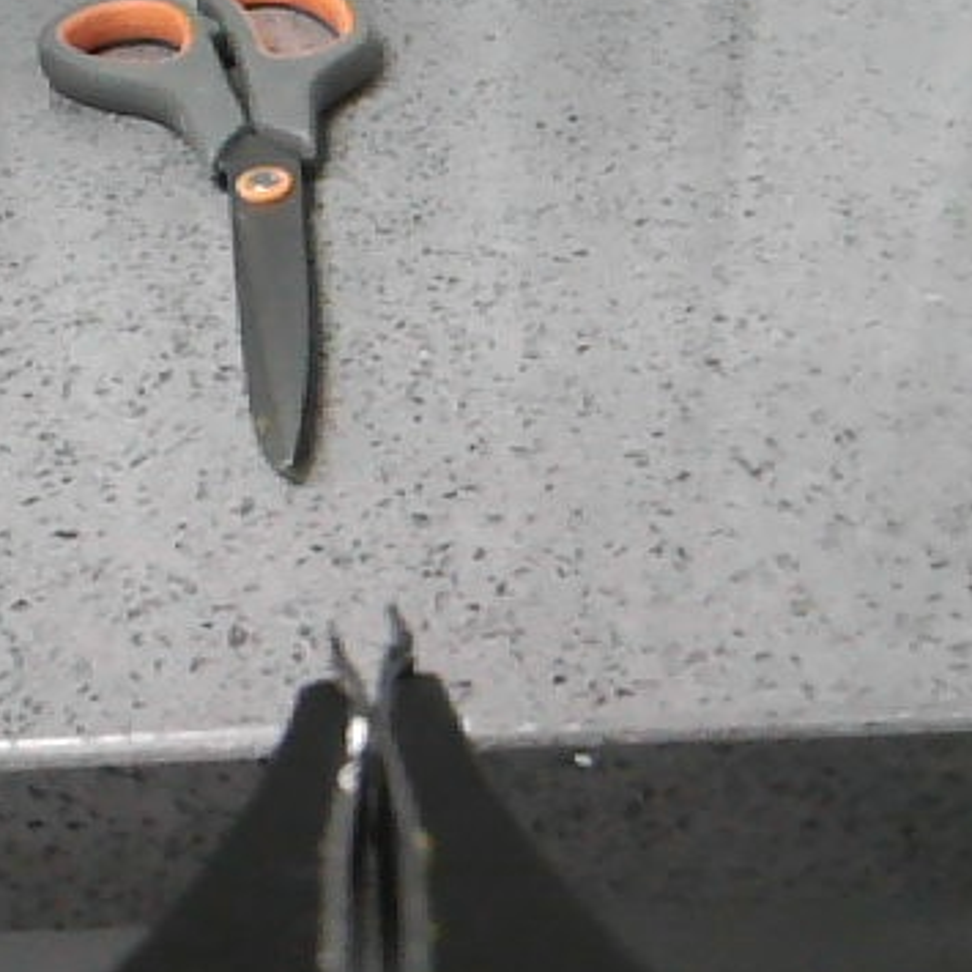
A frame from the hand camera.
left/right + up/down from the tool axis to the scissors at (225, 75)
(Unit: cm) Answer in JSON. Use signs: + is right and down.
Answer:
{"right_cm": -3.0, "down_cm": -3.5}
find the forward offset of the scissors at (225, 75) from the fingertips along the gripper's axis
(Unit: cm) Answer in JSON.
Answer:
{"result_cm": 21.2}
